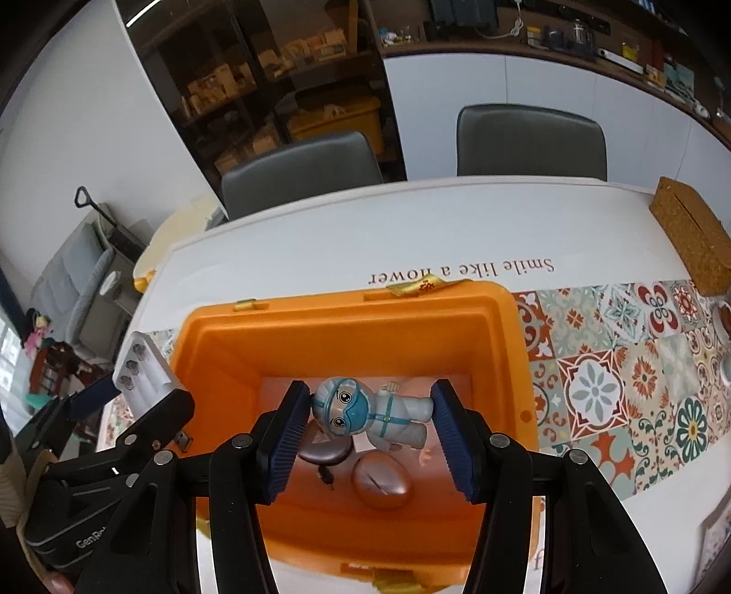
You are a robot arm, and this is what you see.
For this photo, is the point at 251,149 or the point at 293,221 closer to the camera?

The point at 293,221

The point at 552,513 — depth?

5.3 centimeters

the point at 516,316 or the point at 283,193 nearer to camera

The point at 516,316

